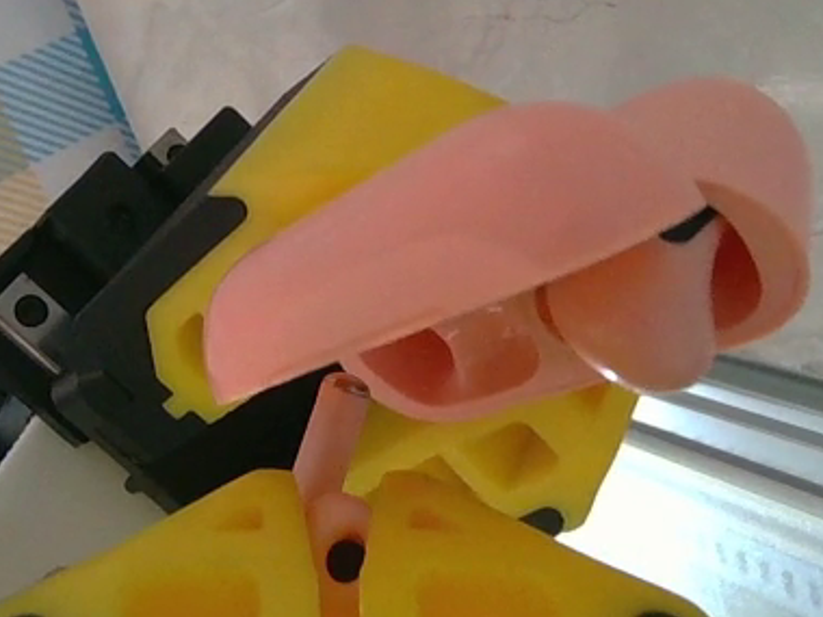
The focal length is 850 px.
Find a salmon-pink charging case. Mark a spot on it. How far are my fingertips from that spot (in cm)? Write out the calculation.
Where the fingertips would meet: pixel (337, 520), depth ≈ 9.3 cm
Salmon-pink charging case: pixel (553, 250), depth ≈ 6.6 cm
Forward = object depth - fingertip depth = 6.6 - 9.3 = -2.7 cm
Right of the fingertips ≈ 1.6 cm
Down from the fingertips ≈ -3.1 cm
Total distance = sqrt(forward^2 + right^2 + down^2) = sqrt((-2.7)^2 + 1.6^2 + (-3.1)^2) = 4.4 cm
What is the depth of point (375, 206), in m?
0.078
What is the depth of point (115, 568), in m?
0.070
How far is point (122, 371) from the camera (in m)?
0.127
